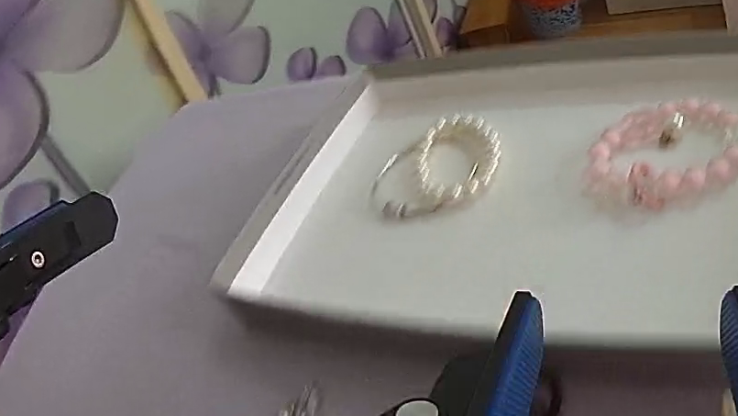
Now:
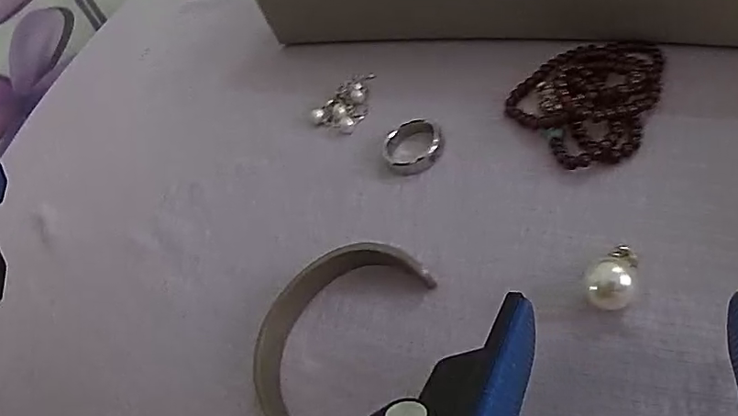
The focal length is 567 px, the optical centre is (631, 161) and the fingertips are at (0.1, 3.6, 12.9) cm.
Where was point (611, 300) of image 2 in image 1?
out of view
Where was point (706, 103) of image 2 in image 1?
out of view
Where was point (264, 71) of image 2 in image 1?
[236, 351]
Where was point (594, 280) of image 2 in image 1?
out of view
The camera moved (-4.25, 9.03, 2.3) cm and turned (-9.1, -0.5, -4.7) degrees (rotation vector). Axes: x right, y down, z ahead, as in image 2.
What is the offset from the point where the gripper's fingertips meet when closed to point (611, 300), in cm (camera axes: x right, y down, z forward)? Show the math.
In image 1: out of view, so can't triangulate
Depth by eye ≈ 13.5 cm
Right of the camera = (x - centre x) × depth / focal length = (611 - 631) × 13.5 / 567 = -0.5 cm
Down from the camera = (y - centre y) × depth / focal length = (300 - 161) × 13.5 / 567 = 3.3 cm
From the fingertips = (right, down, depth) - fingertips = (-0.5, 3.3, 13.5) - (0.1, 3.6, 12.9) = (-0.6, -0.3, 0.6) cm
Between the fingers? maybe
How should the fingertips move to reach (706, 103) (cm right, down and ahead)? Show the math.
In image 1: out of view, so can't triangulate
Depth by eye ≈ 18.3 cm
Right of the camera = (x - centre x) × depth / focal length = (706 - 631) × 18.3 / 567 = 2.4 cm
Down from the camera = (y - centre y) × depth / focal length = (103 - 161) × 18.3 / 567 = -1.9 cm
From the fingertips = (right, down, depth) - fingertips = (2.4, -1.9, 18.3) - (0.1, 3.6, 12.9) = (2.3, -5.5, 5.4) cm
Between the fingers? no
